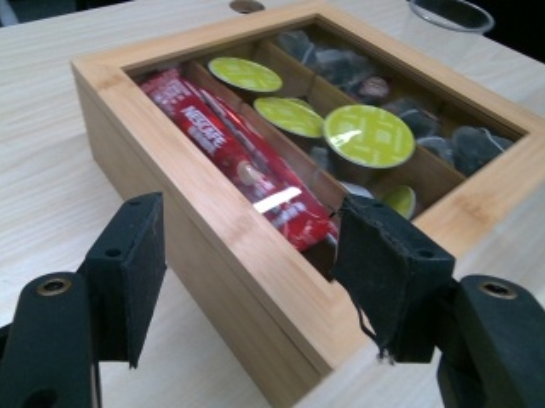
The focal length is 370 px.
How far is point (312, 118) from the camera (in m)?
0.248
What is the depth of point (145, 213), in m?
0.090
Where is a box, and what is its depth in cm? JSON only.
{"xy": [283, 313], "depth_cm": 13.9}
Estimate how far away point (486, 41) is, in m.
0.501
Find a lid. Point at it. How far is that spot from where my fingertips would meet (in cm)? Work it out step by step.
Where the fingertips would meet: at (255, 225), depth ≈ 11.2 cm
Lid: at (368, 135), depth ≈ 21.9 cm
Forward = object depth - fingertip depth = 21.9 - 11.2 = 10.7 cm
Right of the fingertips ≈ 7.8 cm
Down from the fingertips ≈ -4.7 cm
Straight-line distance = √(forward² + right² + down²) = √(10.7² + 7.8² + (-4.7)²) = 14.1 cm
